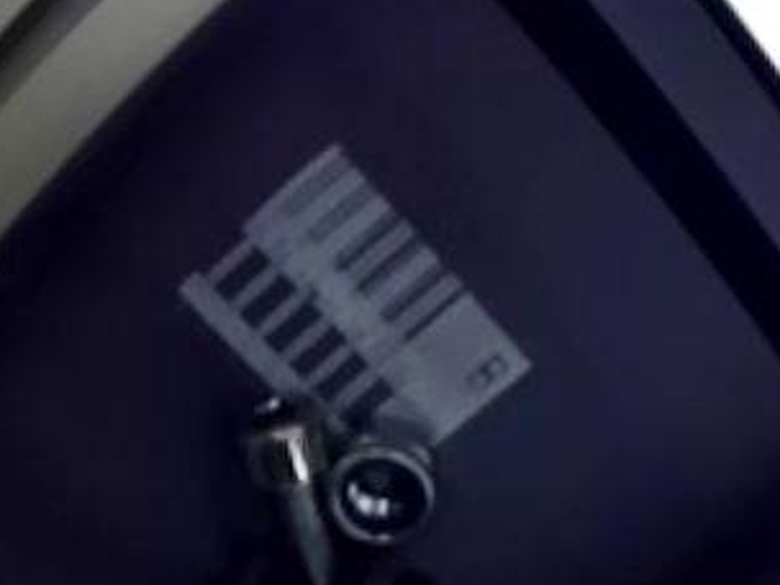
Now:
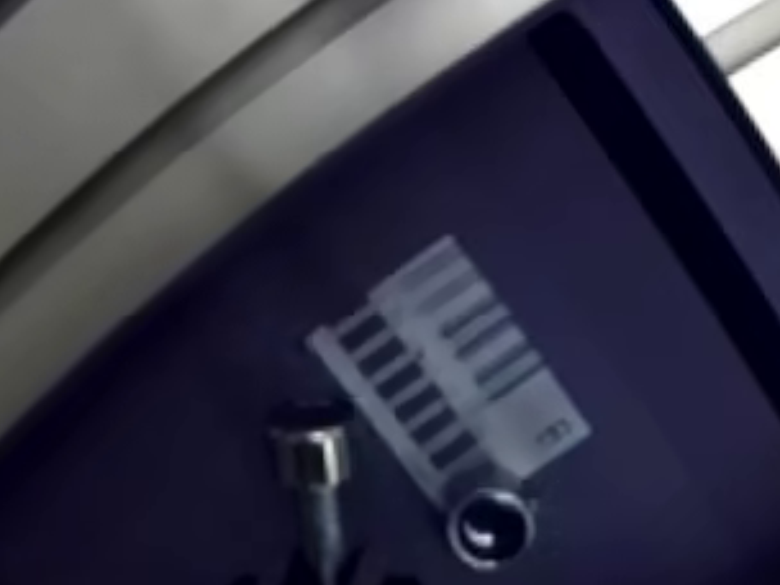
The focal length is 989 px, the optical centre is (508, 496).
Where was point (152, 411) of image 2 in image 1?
[17, 396]
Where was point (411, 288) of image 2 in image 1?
[295, 214]
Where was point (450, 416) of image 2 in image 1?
[358, 364]
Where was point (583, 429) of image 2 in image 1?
[522, 364]
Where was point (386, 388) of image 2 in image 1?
[277, 338]
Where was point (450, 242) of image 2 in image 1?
[336, 153]
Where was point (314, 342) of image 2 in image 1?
[187, 292]
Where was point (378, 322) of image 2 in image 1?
[259, 259]
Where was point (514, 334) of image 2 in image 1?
[426, 257]
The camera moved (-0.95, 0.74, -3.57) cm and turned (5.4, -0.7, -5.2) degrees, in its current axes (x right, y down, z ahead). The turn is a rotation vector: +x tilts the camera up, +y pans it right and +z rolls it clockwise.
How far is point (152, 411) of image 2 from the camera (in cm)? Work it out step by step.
In image 1: (17, 396)
Lens distortion: too large to triangulate
Depth ≈ 19.8 cm
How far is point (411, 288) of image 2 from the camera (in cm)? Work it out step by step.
In image 1: (295, 214)
Lens distortion: too large to triangulate
Depth ≈ 19.0 cm
